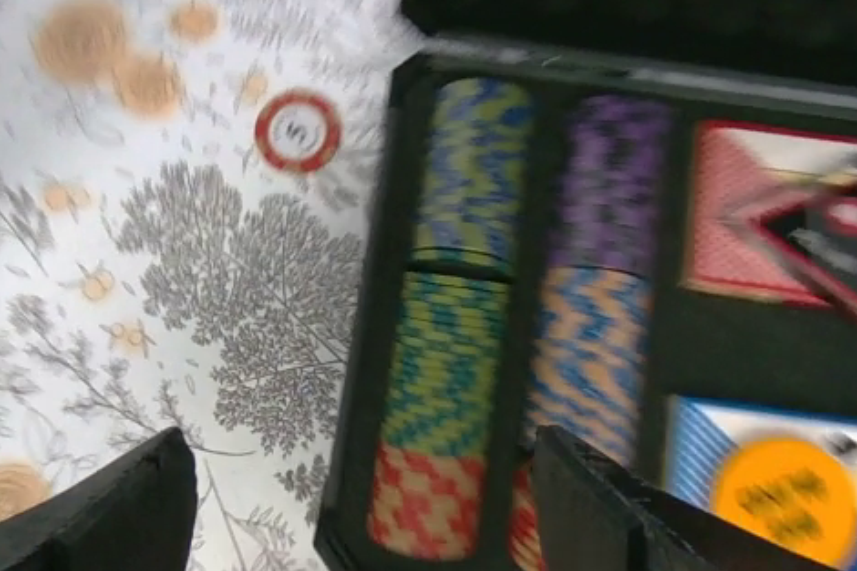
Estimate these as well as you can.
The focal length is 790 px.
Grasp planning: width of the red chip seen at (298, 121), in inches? around 1.5 inches
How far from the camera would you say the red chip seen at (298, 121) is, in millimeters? around 364 millimeters
